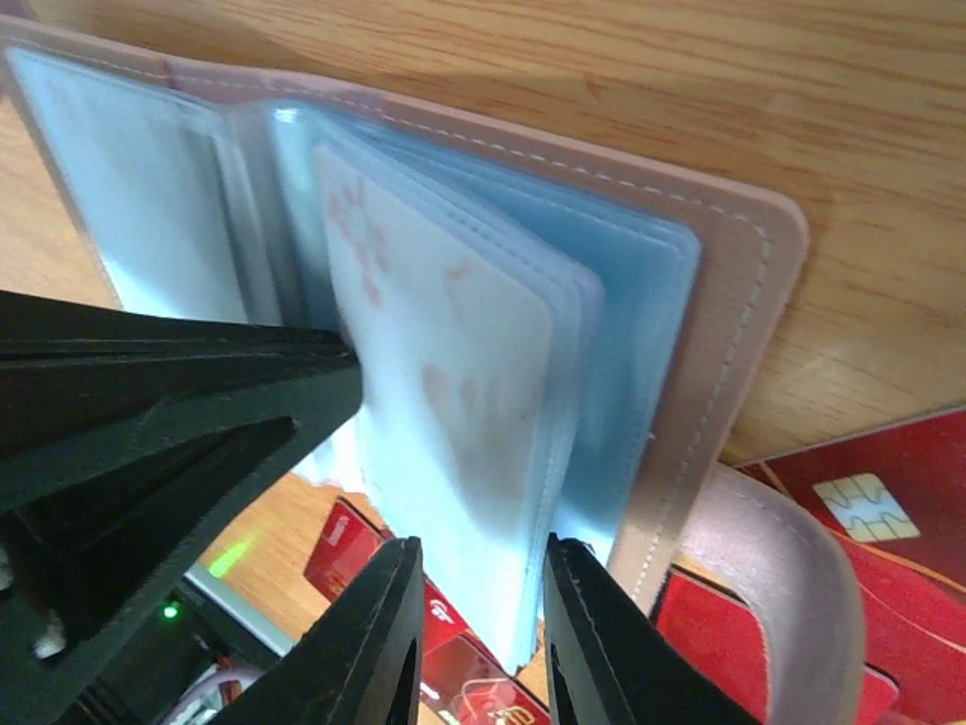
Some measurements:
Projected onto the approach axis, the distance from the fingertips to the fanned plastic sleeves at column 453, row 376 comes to 0.7 cm.
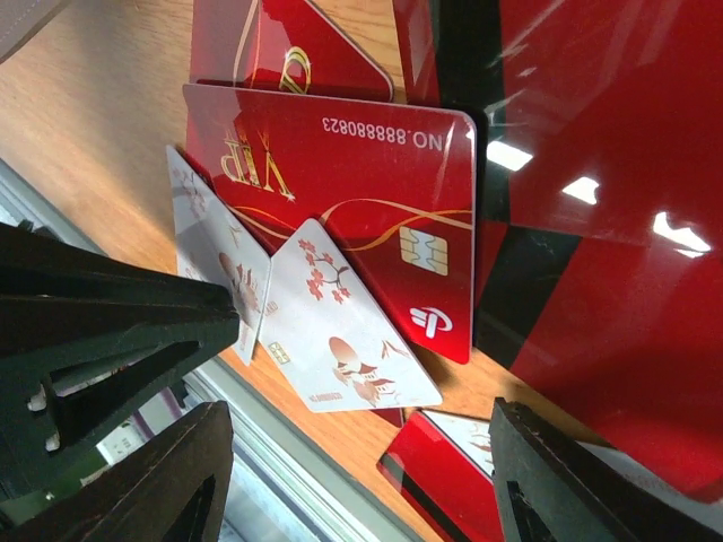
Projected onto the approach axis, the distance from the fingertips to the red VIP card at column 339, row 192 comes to 2.2 cm.
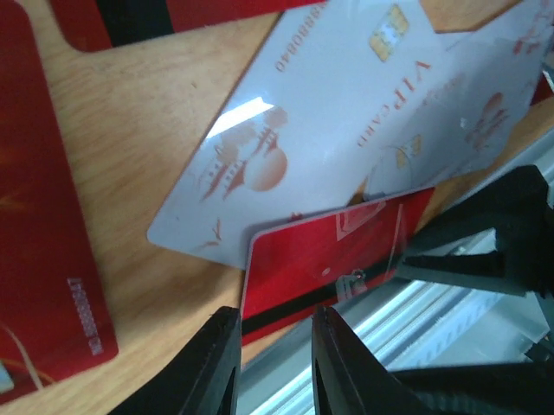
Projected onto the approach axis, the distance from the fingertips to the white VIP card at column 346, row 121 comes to 2.4 cm.
